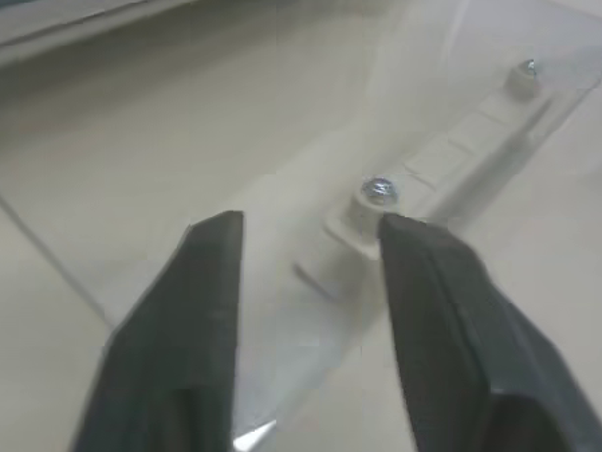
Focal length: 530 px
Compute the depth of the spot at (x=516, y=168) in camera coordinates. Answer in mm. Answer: Around 188 millimeters.
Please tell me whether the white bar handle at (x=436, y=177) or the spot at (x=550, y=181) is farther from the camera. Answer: The spot at (x=550, y=181).
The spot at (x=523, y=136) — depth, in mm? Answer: Around 199 millimeters.
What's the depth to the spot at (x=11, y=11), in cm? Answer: Around 16.8 centimeters.
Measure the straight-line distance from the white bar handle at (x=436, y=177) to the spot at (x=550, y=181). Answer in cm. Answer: Around 5.4 centimeters.
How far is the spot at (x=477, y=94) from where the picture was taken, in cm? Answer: Around 21.5 centimeters.
